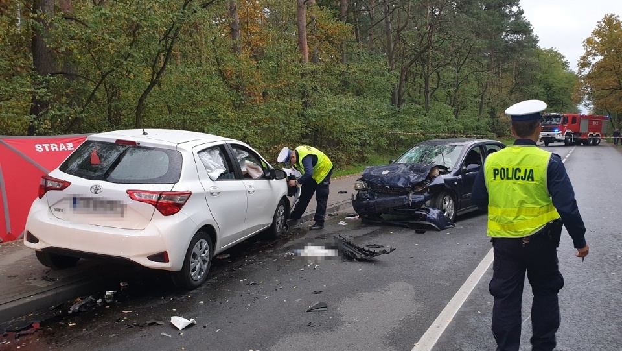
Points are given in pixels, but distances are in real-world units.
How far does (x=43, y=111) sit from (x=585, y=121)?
156 ft

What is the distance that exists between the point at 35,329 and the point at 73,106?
7.00 m

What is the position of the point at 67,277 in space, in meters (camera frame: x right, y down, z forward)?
(-2.70, 1.13, 5.06)

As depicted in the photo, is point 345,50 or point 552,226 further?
point 345,50

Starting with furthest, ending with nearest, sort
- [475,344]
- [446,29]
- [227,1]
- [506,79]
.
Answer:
[506,79] > [446,29] > [227,1] > [475,344]

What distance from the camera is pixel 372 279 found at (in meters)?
5.42

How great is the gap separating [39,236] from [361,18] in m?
28.6

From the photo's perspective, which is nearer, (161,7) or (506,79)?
(161,7)

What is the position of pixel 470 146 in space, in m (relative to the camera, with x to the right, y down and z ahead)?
(3.26, -0.58, 9.29)

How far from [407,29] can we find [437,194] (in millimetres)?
27684

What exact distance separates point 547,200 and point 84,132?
10.5 metres

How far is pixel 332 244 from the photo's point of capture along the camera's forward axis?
21.8 feet

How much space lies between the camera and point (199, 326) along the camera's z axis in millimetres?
4102

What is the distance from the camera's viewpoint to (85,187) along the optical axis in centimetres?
453

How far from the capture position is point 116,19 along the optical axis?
31.0ft

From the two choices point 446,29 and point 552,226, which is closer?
point 552,226

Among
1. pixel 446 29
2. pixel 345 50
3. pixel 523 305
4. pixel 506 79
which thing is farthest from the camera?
pixel 506 79

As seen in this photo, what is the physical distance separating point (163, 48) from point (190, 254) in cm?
701

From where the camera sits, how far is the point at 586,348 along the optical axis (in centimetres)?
362

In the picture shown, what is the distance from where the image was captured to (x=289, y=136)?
1591 centimetres

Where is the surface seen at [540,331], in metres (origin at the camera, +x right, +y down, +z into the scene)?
(1.64, 1.11, 3.25)

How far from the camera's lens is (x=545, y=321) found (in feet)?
10.5

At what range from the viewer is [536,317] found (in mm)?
3258
